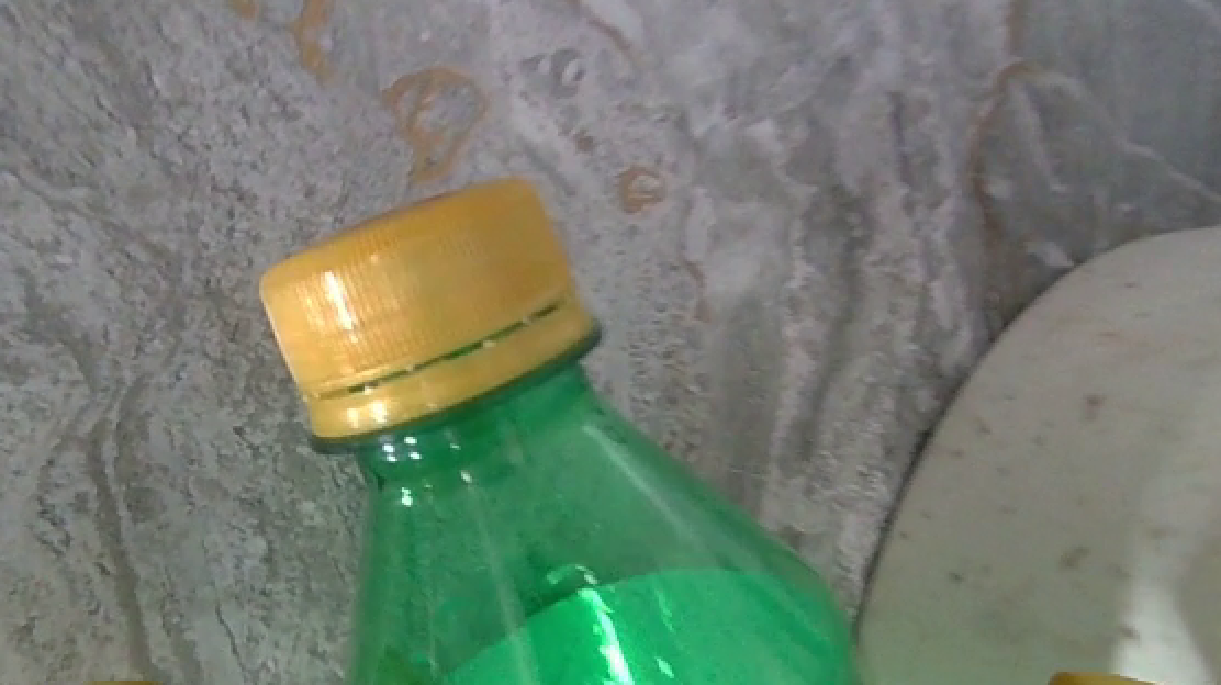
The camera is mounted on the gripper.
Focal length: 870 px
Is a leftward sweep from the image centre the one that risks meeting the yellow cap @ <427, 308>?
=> Yes
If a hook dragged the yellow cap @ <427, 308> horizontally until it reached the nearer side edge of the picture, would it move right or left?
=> Left
